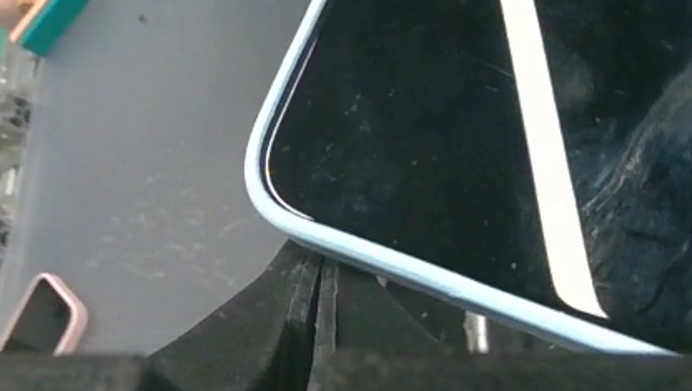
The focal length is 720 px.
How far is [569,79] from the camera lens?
0.336 ft

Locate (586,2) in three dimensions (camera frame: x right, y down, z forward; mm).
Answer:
(36, -29, 105)

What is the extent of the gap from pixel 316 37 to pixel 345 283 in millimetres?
42

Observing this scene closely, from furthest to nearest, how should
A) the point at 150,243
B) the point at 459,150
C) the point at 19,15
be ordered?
the point at 19,15, the point at 150,243, the point at 459,150

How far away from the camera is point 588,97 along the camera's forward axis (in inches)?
3.96

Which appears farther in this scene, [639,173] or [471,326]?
[471,326]

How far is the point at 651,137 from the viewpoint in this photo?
3.78 inches

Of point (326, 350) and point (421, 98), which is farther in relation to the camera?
point (421, 98)

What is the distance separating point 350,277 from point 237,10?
1.518 ft

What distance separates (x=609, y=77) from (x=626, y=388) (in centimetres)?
7.5

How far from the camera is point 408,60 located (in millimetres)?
113

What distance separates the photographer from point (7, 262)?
2.036 feet

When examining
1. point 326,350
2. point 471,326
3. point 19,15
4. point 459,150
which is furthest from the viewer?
point 19,15

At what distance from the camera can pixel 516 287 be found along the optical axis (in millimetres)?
97

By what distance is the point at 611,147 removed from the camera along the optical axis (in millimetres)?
98

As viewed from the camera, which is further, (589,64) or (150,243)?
(150,243)

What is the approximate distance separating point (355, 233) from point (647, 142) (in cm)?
4.3

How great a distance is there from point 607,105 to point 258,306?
2.18 inches

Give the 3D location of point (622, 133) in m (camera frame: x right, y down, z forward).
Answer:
(0.038, -0.008, 0.097)

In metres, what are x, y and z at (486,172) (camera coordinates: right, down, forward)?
(0.020, -0.003, 0.103)

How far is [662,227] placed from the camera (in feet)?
0.304

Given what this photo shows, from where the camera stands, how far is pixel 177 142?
53.2 cm
